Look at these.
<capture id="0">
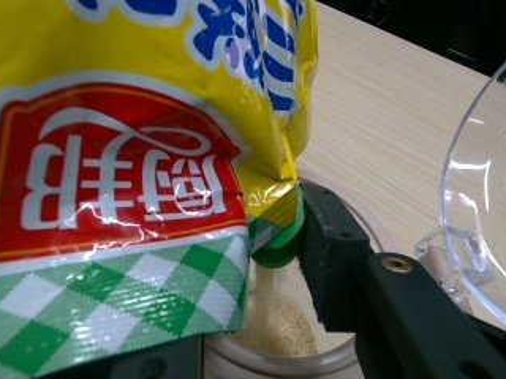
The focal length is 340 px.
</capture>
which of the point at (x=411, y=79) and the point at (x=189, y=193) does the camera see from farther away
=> It's the point at (x=411, y=79).
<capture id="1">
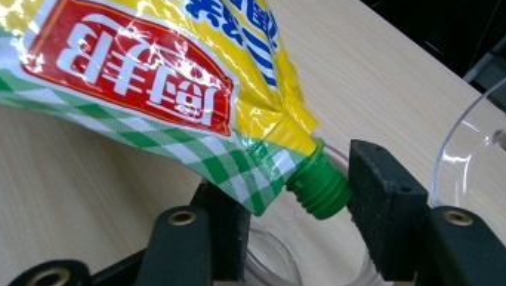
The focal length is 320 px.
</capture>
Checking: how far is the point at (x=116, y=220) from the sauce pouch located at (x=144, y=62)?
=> Roughly 15.4 cm.
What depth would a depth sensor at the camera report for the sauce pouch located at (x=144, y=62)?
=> About 6.0 cm.
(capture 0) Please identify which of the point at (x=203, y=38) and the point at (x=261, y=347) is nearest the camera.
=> The point at (x=203, y=38) is the nearer one.
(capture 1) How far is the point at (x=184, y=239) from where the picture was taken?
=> About 6.2 cm from the camera.
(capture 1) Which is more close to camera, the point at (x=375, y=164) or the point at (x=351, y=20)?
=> That would be the point at (x=375, y=164).
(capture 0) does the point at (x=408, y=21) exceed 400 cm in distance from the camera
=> Nope
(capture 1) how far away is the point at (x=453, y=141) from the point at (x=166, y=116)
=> I get 11.6 cm.
